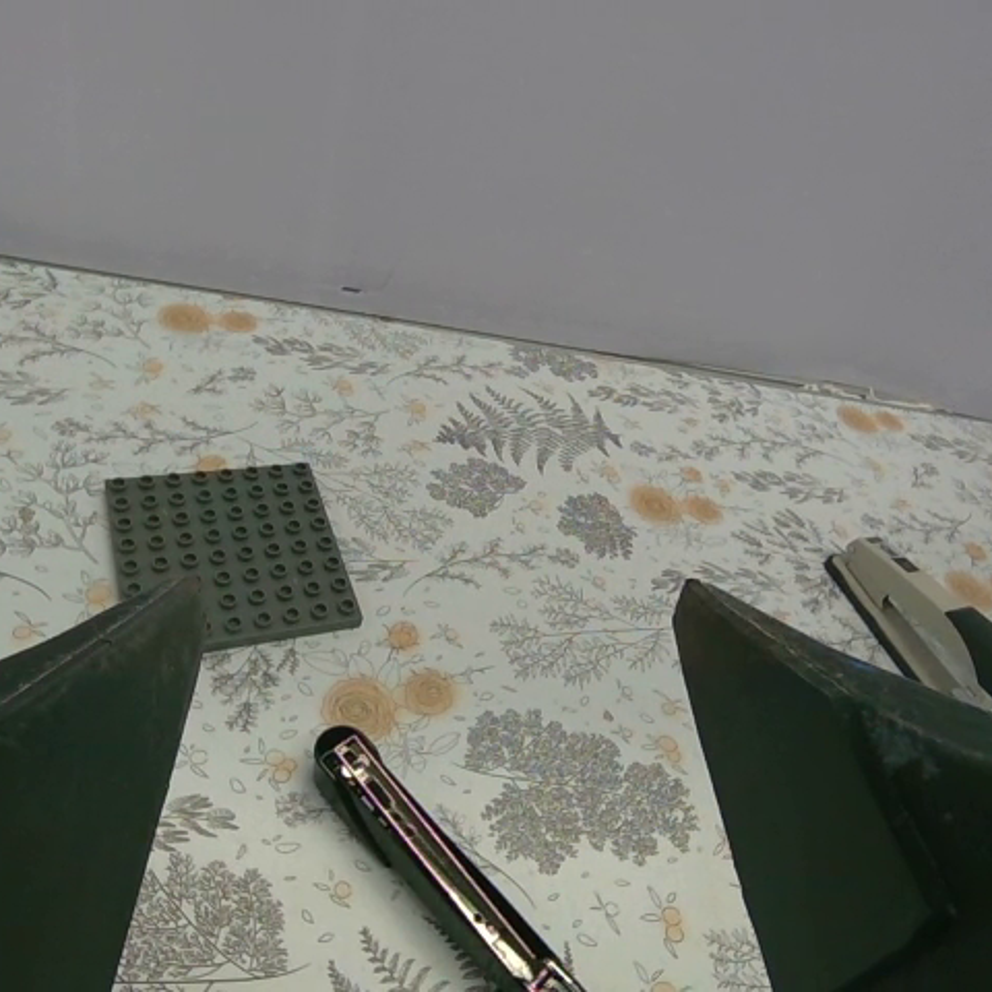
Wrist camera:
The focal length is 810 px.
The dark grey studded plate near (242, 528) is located 0.36 m from the end effector's fingertips.
